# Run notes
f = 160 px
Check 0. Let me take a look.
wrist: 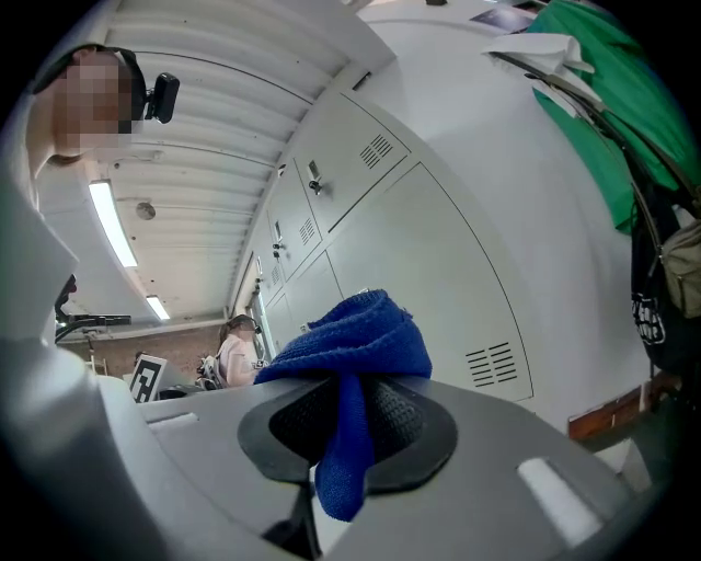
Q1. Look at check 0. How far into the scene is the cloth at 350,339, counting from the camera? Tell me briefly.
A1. That's 3.6 in.

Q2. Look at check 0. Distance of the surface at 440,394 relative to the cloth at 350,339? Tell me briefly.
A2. Around 2.1 in, point to point.

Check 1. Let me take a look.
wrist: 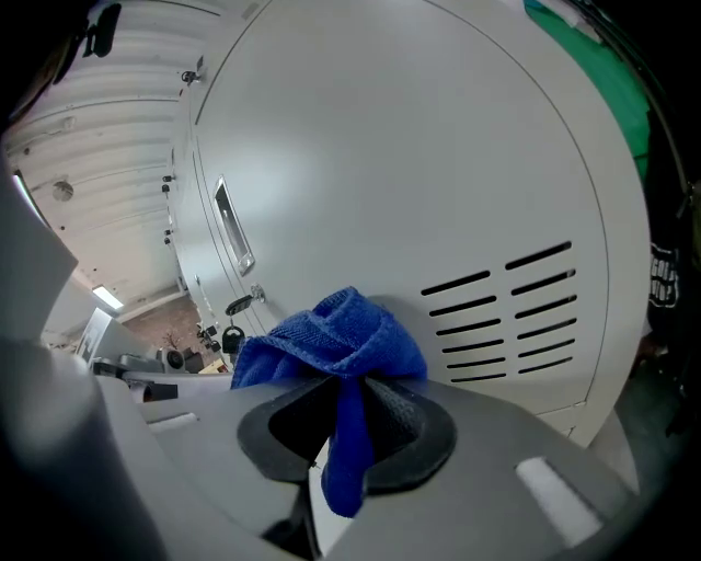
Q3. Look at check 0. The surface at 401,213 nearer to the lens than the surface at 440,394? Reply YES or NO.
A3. NO

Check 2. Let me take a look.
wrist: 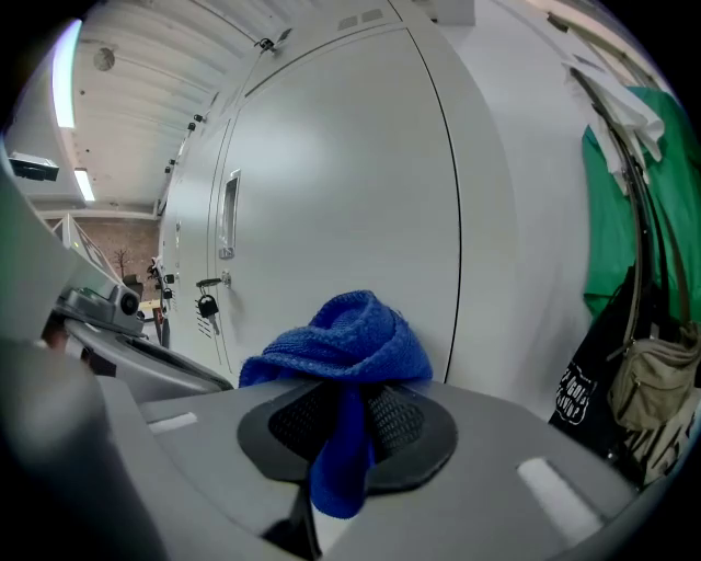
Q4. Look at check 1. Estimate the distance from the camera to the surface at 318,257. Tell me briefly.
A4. About 3.7 in.

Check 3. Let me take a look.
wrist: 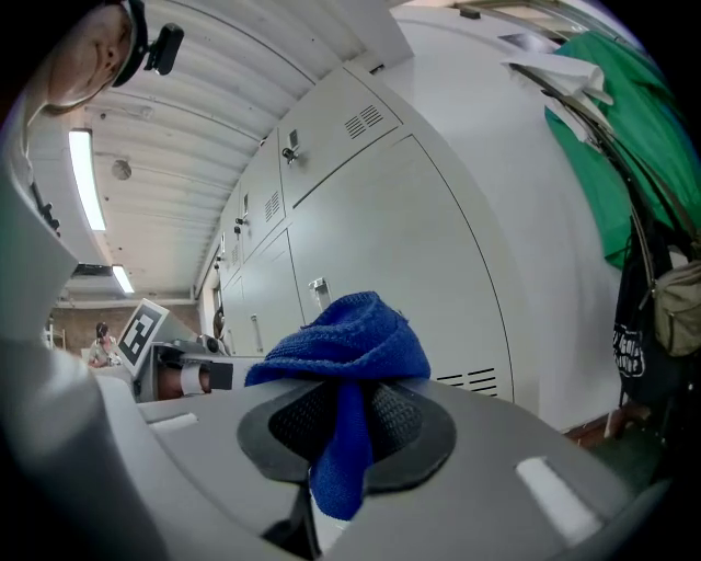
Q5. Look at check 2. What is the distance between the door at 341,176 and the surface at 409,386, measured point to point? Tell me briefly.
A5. The distance is about 5.2 in.

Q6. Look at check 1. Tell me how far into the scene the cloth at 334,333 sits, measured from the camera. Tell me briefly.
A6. About 3.3 in.

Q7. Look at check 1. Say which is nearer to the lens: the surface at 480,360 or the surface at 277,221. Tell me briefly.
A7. The surface at 480,360 is closest.

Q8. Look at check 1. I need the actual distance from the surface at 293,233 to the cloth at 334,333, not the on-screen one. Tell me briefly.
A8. Just about 2.6 in.

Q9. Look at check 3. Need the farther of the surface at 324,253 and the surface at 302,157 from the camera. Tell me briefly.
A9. The surface at 302,157 sits farther back.

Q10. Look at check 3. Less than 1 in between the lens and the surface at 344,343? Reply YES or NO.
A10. NO

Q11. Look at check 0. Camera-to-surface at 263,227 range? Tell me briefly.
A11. It's roughly 30.5 in from the lens.

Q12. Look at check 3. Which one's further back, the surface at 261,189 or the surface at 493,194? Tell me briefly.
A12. the surface at 261,189

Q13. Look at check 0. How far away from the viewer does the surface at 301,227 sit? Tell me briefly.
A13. 20.0 in or so.

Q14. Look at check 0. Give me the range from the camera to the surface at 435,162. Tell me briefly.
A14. 8.8 in.

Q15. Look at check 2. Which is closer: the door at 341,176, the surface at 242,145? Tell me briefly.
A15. It's the door at 341,176.

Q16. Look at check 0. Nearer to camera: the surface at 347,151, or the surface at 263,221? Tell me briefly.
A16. The closer one is the surface at 347,151.

